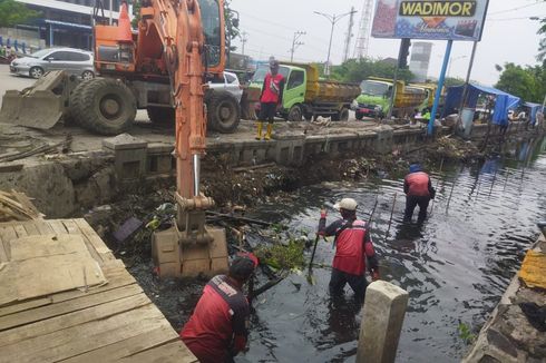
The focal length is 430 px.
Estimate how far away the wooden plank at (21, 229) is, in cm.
397.5
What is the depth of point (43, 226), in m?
4.141
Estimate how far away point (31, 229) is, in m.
4.064
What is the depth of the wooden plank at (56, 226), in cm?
420.7
